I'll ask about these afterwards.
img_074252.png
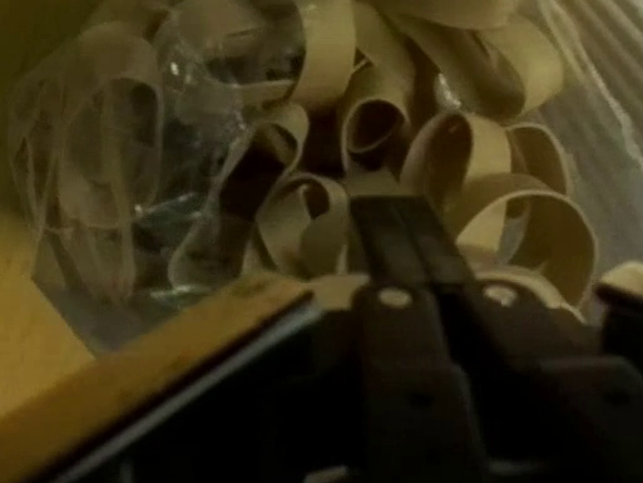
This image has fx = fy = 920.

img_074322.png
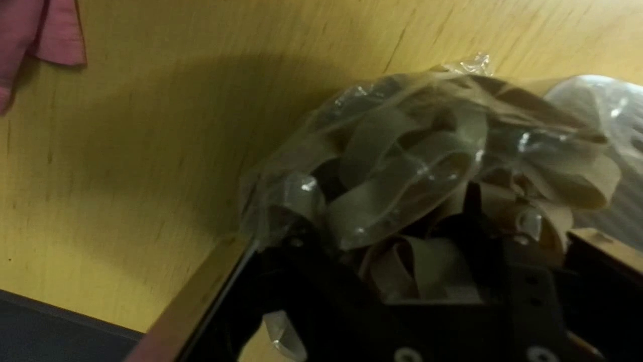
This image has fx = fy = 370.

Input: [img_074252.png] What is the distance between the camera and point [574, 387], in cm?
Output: Around 10.6 centimeters.
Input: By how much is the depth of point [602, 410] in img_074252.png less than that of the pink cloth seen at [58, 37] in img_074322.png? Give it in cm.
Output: 13.3 centimeters.
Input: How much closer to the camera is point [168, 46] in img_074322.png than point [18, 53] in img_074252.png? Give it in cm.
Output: 11.5 centimeters.
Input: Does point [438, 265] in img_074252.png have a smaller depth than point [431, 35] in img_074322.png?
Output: Yes.
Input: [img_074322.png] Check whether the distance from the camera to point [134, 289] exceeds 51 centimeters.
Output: No.
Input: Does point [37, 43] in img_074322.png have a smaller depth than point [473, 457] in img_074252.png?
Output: No.
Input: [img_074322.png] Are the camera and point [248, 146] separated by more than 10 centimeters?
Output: Yes.
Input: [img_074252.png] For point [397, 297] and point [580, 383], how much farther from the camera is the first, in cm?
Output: Around 2.2 centimeters.
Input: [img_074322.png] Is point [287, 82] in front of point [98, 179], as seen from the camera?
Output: Yes.
